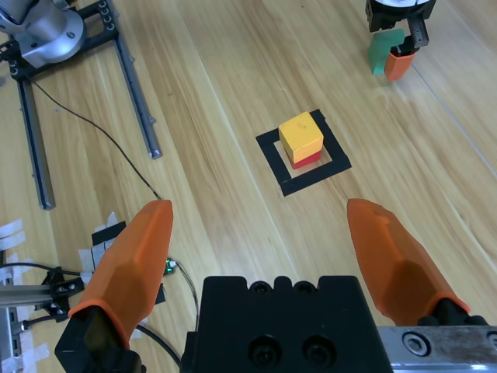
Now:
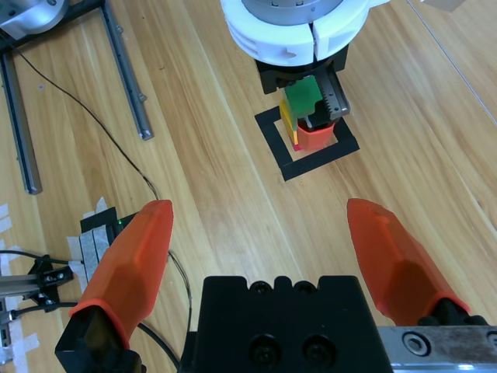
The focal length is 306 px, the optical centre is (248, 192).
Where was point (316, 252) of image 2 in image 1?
[314, 261]
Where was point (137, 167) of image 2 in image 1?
[148, 183]
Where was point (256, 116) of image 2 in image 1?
[257, 137]
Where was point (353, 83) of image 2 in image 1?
[345, 108]
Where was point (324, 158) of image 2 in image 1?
[319, 176]
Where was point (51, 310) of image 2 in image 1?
[62, 320]
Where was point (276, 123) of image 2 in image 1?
[275, 143]
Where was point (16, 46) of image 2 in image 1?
[34, 74]
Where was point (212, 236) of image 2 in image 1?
[217, 248]
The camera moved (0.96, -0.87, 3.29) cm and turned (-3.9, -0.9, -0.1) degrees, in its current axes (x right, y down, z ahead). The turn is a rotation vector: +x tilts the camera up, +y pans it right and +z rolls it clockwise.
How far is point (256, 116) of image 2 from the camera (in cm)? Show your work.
Same point in image 1: (257, 137)
Lens distortion: small
Without the rotation = (257, 137) rotated by (3.9, 0.9, 0.1) degrees = (262, 115)
Disparity in x = 262 - 256 = 6 px, too small to triangulate
Depth by eye ≈ 41.4 cm
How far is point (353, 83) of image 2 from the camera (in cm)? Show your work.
Same point in image 1: (345, 108)
Lens distortion: small
Without the rotation = (345, 108) rotated by (3.9, 0.9, 0.1) degrees = (353, 85)
Disparity in y = 85 - 83 = 2 px, too small to triangulate
Depth by eye ≈ 40.1 cm
